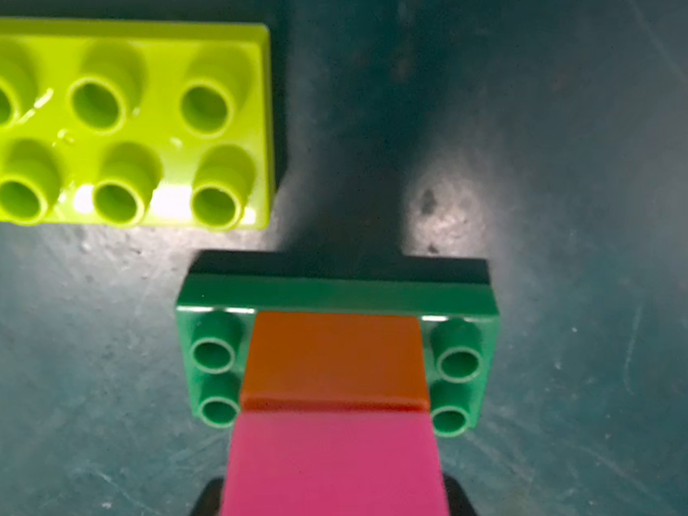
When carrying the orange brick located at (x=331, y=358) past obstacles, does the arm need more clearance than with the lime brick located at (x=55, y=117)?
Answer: no
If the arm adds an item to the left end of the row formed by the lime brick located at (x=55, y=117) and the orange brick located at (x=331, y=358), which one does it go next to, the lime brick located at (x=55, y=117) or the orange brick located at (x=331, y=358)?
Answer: the lime brick
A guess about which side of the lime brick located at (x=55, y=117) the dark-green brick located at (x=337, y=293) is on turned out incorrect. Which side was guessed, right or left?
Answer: left
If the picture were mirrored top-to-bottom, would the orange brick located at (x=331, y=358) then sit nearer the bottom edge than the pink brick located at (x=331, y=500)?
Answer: yes
